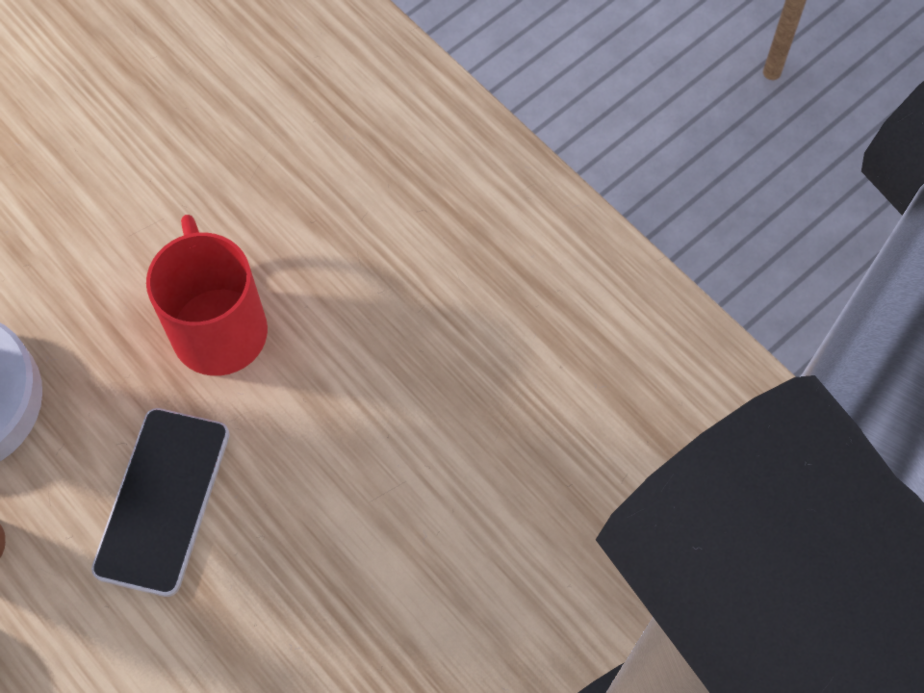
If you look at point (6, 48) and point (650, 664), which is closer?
point (650, 664)

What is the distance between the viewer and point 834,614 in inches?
17.99

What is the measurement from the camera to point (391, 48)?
126.8cm

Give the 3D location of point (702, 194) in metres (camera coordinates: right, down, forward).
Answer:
(0.351, -0.222, 2.072)

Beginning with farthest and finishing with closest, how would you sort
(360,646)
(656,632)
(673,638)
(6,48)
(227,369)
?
(6,48) → (227,369) → (360,646) → (656,632) → (673,638)

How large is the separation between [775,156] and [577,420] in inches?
43.23

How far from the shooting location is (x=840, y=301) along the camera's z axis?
6.562 feet

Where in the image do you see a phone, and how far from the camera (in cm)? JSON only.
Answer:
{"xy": [161, 502], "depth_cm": 108.8}

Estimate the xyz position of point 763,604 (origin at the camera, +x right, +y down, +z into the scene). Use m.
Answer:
(0.099, 0.085, 0.466)

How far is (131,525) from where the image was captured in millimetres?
1081

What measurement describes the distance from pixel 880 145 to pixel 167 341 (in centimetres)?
65.8

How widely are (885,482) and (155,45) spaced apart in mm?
946

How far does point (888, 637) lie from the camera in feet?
1.484

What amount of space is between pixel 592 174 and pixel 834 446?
1.628 meters

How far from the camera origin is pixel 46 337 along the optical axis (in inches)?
45.47

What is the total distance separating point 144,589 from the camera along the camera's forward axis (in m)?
1.062

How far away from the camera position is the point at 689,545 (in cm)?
47.9

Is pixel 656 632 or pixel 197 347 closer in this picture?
pixel 656 632
